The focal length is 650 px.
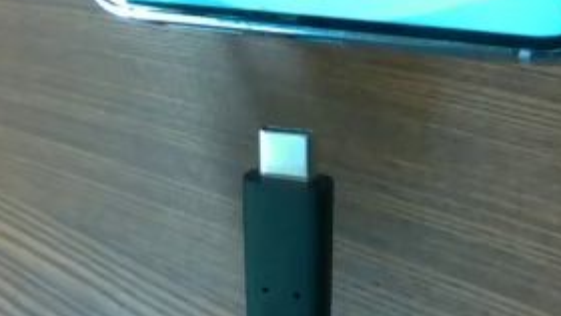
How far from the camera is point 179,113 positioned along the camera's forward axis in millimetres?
280

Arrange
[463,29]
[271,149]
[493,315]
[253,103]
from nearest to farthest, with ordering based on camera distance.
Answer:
[463,29]
[271,149]
[493,315]
[253,103]

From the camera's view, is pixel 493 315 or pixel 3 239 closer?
pixel 493 315

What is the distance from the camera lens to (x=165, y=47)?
284 millimetres

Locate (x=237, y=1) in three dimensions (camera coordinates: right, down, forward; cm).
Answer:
(-0.5, -2.0, 8.1)

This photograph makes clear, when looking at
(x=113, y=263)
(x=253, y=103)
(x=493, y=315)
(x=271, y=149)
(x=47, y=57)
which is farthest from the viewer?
(x=47, y=57)

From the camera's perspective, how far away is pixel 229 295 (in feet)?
0.88

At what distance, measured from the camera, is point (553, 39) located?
6.7cm

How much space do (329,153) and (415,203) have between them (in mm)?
38

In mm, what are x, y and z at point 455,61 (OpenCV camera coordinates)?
(59, -33, 217)

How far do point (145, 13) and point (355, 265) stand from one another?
6.61 inches

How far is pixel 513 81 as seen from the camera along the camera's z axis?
0.21m

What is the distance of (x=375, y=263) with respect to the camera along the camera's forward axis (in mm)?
234

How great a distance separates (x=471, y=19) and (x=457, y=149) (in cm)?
15.3

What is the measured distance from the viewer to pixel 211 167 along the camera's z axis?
27.1 cm

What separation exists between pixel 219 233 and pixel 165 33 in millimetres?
90

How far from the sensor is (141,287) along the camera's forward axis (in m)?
0.29

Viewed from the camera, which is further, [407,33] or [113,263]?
[113,263]

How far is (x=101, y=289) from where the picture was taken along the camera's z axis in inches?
12.05

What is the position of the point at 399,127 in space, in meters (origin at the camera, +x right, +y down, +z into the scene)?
(0.042, -0.011, 0.228)

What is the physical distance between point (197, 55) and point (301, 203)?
193mm

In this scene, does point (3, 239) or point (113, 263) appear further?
point (3, 239)

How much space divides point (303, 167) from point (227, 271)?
0.18 meters
